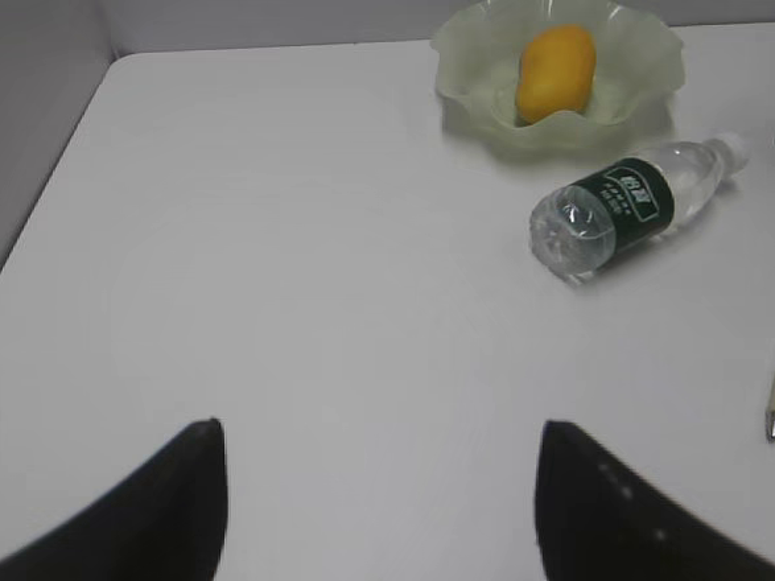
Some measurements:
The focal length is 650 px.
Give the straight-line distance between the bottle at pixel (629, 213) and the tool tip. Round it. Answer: Roughly 35 centimeters
